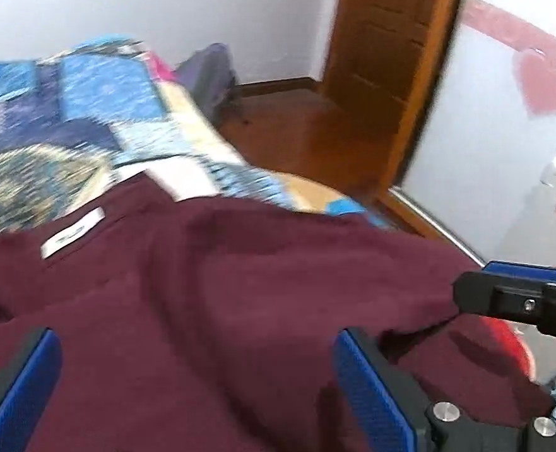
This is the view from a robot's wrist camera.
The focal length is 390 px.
> Camera-wise, the large maroon garment located at [197, 326] or the white label located at [72, 233], which is closer?
the large maroon garment
> Camera-wise, the patchwork bedspread located at [45, 118] or the surface at [262, 227], which is closer?
the surface at [262, 227]
> Camera-wise, the surface at [401, 163] or the surface at [204, 124], which is closer?
the surface at [204, 124]
